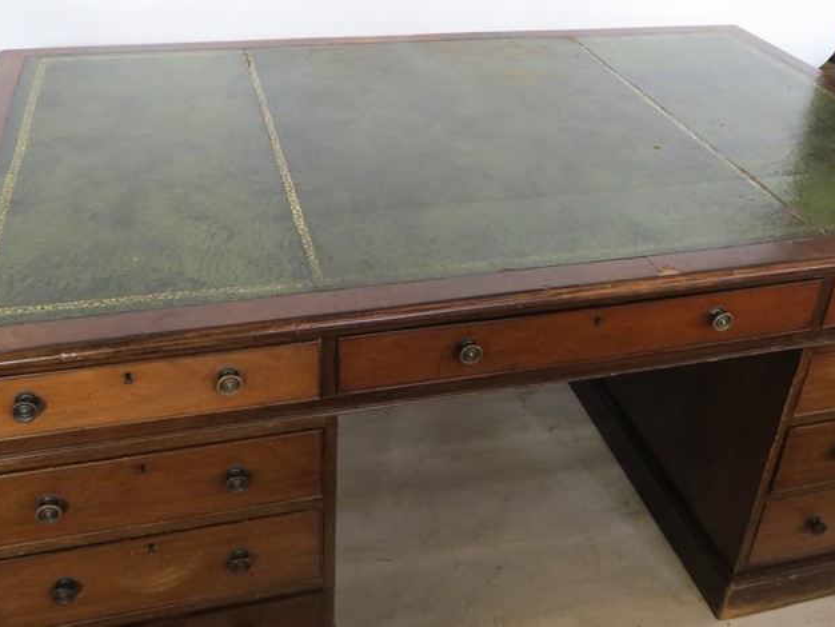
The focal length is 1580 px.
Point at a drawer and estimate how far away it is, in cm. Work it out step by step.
Pixel: (567, 338)
Opposite edges: (339, 366), (811, 306)
Span in pixels = √((811 − 339)² + (366 − 306)²) = 476 px
Real span ≈ 63.0 cm
Depth = focal length × real span ÷ span in pixels = 1580 × 63.0 ÷ 476 = 209.1 cm
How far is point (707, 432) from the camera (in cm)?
259.6
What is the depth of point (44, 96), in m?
2.452
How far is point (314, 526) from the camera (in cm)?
217.2
